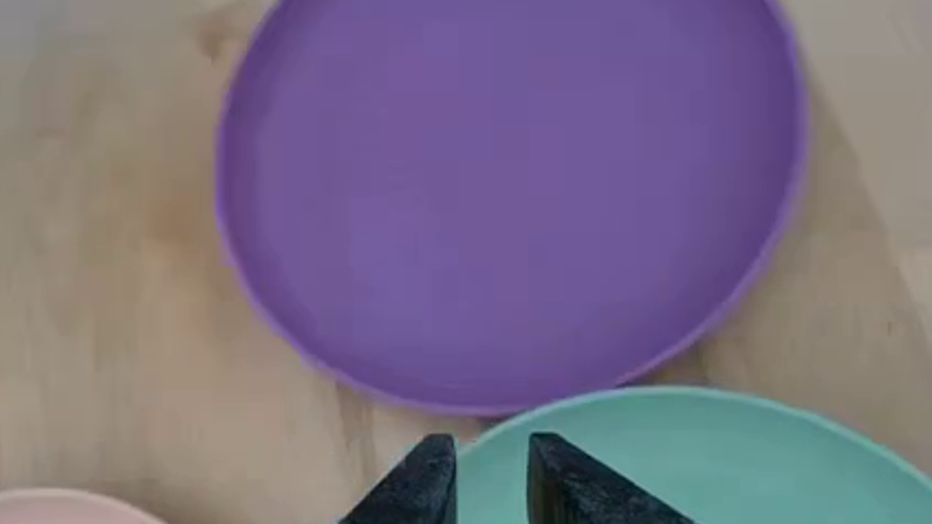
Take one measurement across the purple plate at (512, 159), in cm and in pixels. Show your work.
Physical size ~ 19.1 cm
Edges: (217, 182), (796, 182)
Size in the image = 796 - 217 = 579 px
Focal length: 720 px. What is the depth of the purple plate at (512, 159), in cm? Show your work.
Depth = focal length * physical size / size in the image = 720 * 19.1 / 579 = 23.8 cm
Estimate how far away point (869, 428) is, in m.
0.212
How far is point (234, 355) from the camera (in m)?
0.262
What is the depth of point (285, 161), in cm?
26.5
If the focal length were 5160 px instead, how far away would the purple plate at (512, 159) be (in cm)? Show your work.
Depth = focal length * physical size / size in the image = 5160 * 19.1 / 579 = 170.2 cm
